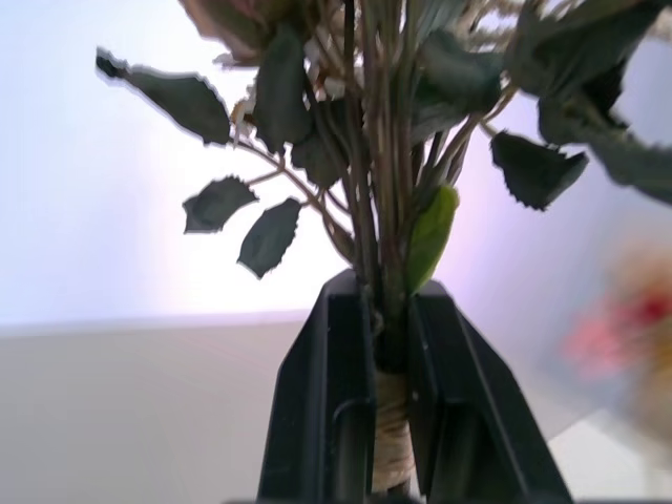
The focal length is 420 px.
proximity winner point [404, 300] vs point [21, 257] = point [404, 300]
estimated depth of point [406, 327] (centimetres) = 8.3
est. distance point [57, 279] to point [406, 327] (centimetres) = 54.7
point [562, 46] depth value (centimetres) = 7.4
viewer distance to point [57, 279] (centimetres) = 49.9
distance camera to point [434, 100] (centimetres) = 8.0
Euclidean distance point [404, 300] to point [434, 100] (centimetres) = 4.0
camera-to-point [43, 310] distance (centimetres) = 50.2
